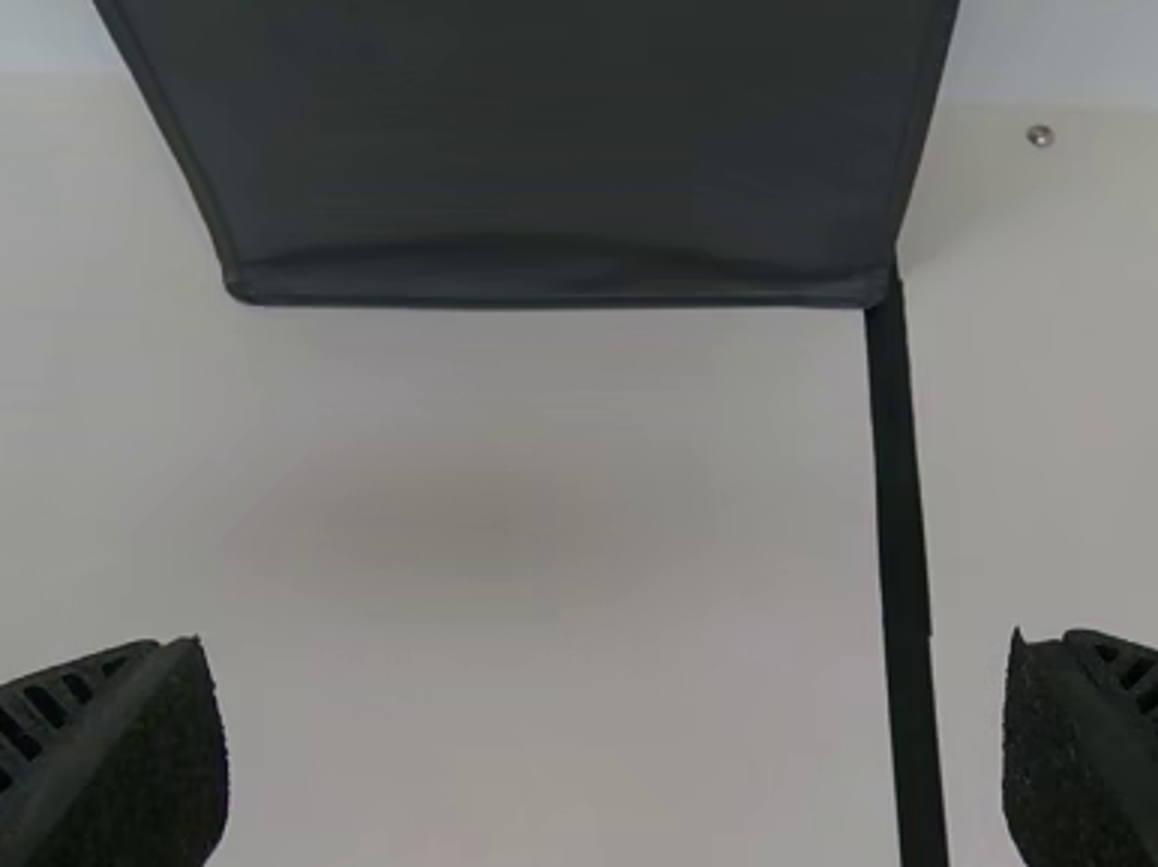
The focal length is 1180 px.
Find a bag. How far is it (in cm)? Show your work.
Location: (520, 91)
Edges: (142, 90), (934, 90)
Apparent size = 934 - 142 = 792 px
Real size: about 29.0 cm
Distance from the camera = focal length * real size / apparent size = 1180 * 29.0 / 792 = 43.2 cm
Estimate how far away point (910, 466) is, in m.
0.504
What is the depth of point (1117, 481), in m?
0.506
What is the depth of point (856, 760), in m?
0.447
